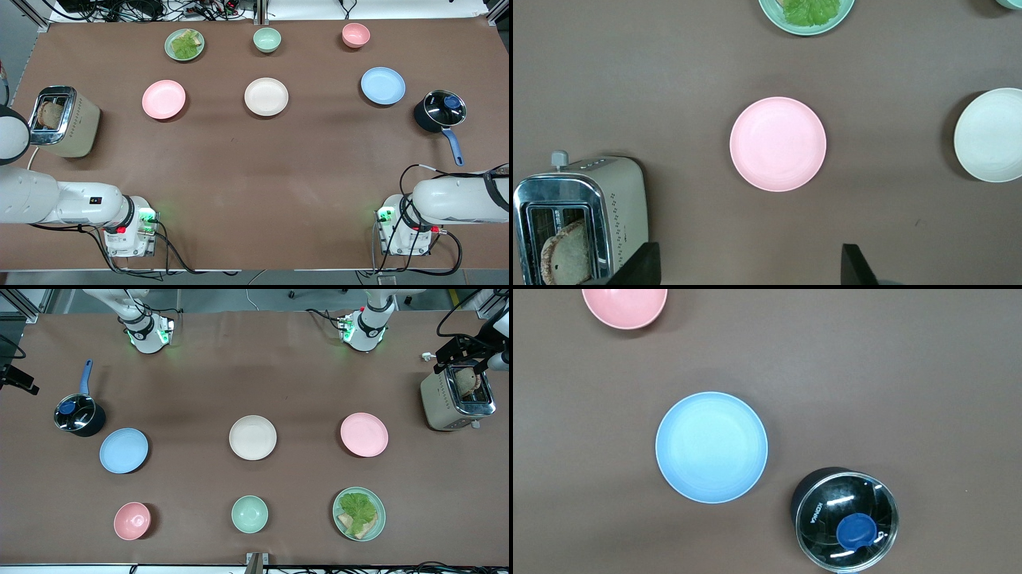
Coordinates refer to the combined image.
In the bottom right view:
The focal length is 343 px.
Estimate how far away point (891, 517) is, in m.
0.568
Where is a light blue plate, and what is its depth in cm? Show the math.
Pixel: (712, 446)
Endpoints: (655, 448), (768, 448)
Apparent span = 768 - 655 = 113 px
Actual span ≈ 20.1 cm
Depth = focal length · actual span / apparent span = 343 · 20.1 / 113 = 61.0 cm
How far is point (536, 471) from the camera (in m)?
0.629
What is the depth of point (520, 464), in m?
0.627
